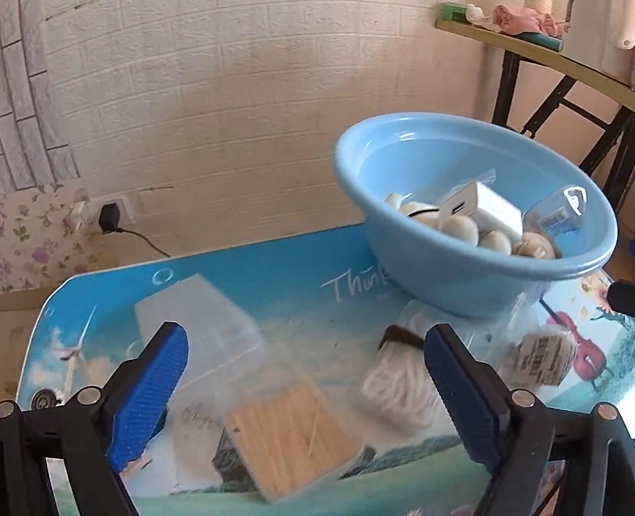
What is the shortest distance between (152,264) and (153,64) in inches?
19.70

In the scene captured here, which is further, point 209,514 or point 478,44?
point 478,44

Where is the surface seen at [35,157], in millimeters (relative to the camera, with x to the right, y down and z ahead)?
(-688, -232, 576)

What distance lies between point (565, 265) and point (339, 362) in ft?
0.52

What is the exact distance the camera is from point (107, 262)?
84.5 cm

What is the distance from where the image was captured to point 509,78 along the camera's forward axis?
61.4 cm

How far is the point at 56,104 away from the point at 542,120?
110.4 centimetres

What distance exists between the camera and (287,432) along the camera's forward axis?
0.577ft

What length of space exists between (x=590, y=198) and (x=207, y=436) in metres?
0.36

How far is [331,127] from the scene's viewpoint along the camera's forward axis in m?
0.75

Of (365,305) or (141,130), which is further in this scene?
(141,130)

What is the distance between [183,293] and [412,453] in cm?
18.9

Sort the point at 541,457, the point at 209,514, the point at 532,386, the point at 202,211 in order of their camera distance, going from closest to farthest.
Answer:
the point at 541,457 < the point at 209,514 < the point at 532,386 < the point at 202,211

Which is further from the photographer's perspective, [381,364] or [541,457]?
[381,364]

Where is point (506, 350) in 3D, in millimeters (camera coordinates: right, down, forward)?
(145, 73, 222)

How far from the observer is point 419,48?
2.125ft

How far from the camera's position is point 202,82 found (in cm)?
60.1

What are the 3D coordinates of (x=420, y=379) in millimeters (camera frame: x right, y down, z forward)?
(62, 74, 186)

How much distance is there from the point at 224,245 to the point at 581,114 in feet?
3.17

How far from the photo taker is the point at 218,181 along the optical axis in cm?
77.0

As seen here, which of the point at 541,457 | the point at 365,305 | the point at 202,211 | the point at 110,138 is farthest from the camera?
the point at 202,211

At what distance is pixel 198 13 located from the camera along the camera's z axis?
0.50 m

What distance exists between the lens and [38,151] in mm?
569
